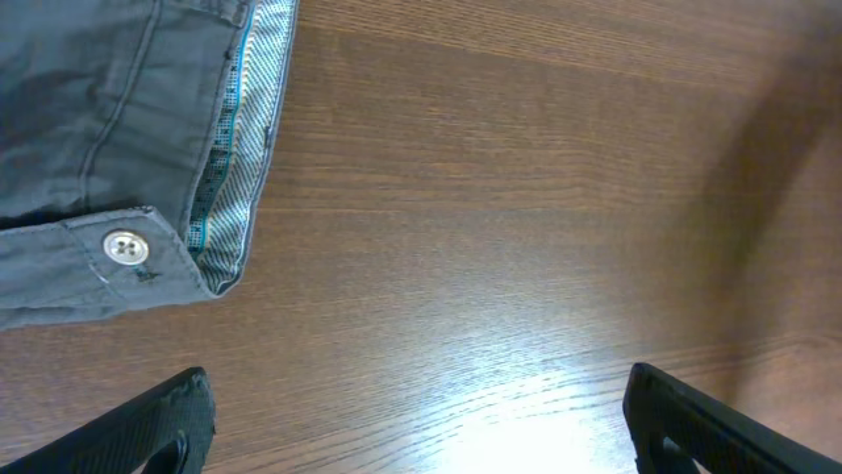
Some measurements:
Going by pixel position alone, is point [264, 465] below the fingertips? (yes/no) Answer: Yes.
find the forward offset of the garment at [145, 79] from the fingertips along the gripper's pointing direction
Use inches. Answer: Still 4.8 inches.
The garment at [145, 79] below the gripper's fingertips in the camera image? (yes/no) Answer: No.
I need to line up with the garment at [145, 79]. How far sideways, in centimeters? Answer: Something like 11.9 centimeters to the left.
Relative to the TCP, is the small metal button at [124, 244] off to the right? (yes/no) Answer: no
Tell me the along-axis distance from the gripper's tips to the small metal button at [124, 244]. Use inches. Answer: 2.8 inches in the pointing direction.
